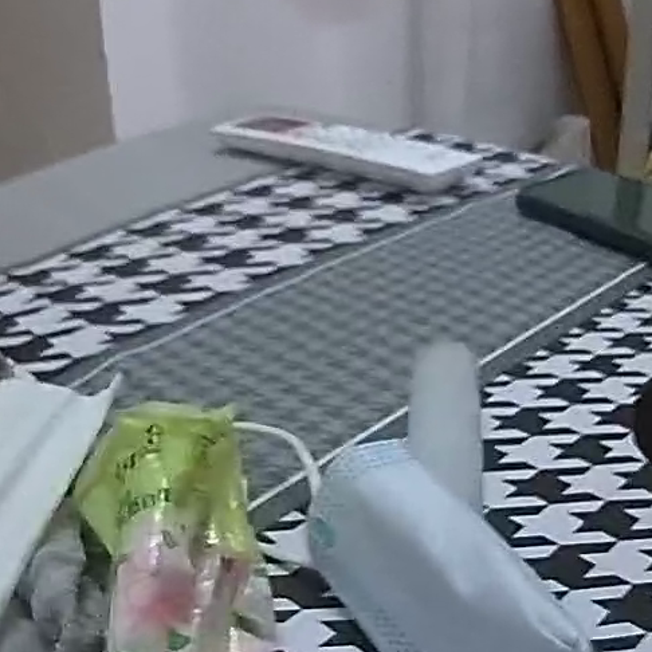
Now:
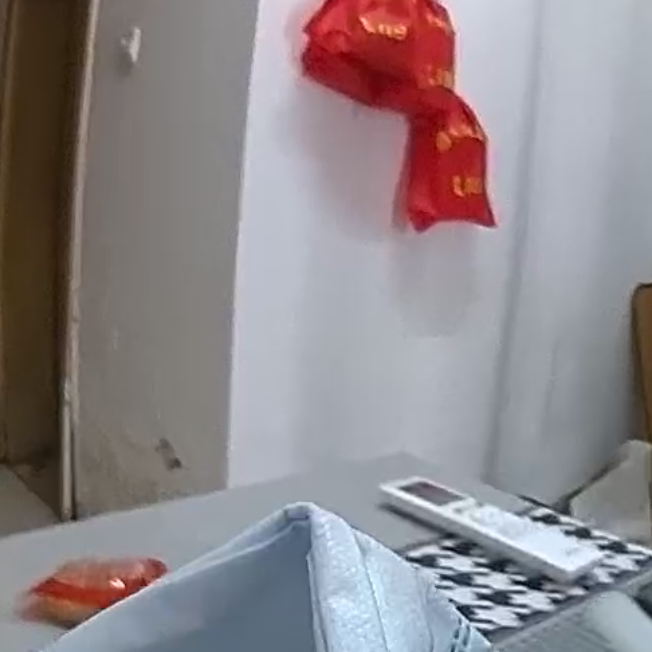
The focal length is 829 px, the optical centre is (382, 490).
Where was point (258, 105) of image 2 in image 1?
out of view
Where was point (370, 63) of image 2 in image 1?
out of view
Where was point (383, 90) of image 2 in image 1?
out of view
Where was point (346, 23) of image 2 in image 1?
out of view
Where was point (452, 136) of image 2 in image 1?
out of view
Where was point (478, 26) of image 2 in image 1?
out of view
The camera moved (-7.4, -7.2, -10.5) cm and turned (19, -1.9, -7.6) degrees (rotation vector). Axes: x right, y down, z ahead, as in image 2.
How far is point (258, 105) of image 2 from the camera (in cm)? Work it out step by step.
Match in image 1: out of view, so can't triangulate
Depth ≈ 137.2 cm
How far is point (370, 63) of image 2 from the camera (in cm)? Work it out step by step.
Match in image 1: out of view, so can't triangulate
Depth ≈ 138.0 cm
